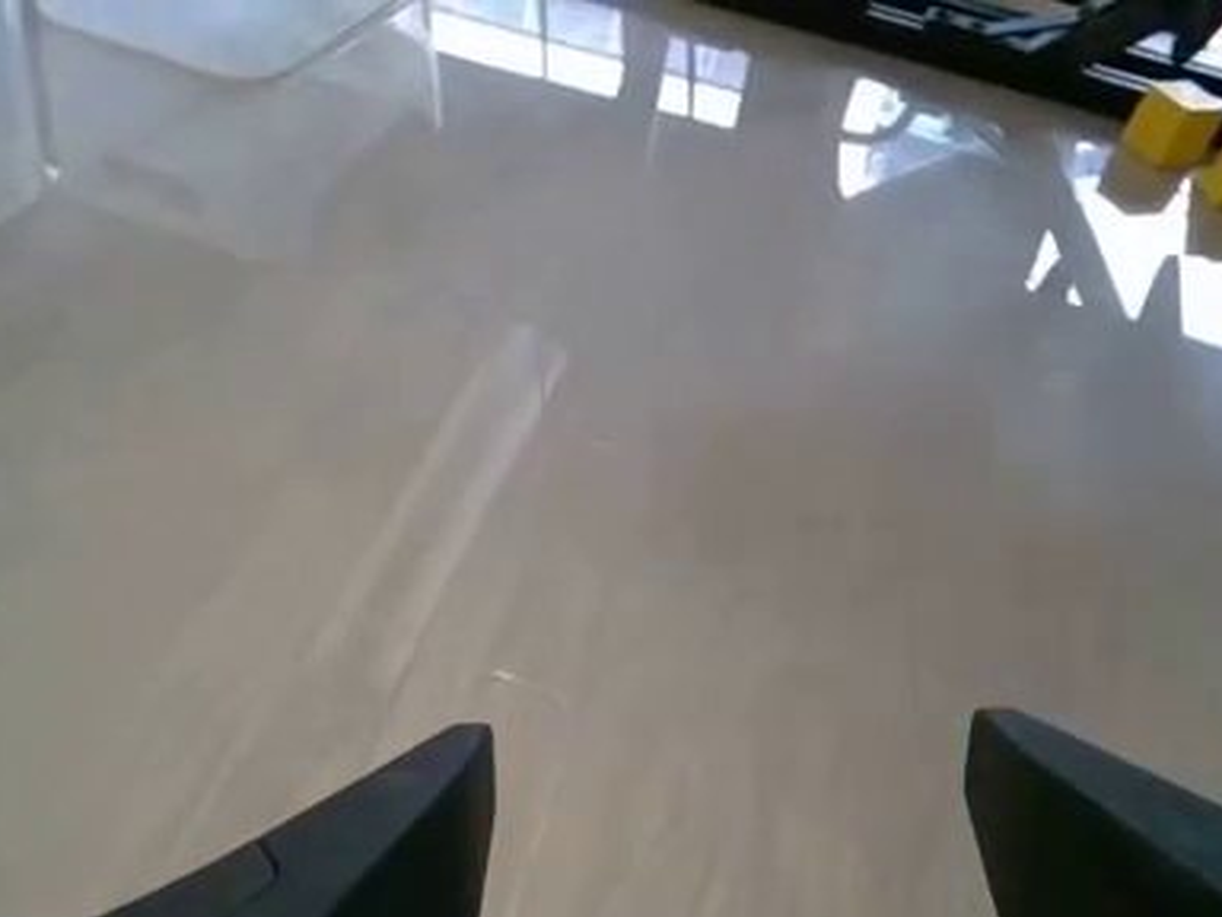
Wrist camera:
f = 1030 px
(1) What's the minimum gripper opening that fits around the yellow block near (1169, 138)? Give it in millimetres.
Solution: roughly 42 millimetres
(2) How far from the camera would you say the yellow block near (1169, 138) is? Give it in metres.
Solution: About 0.52 metres.
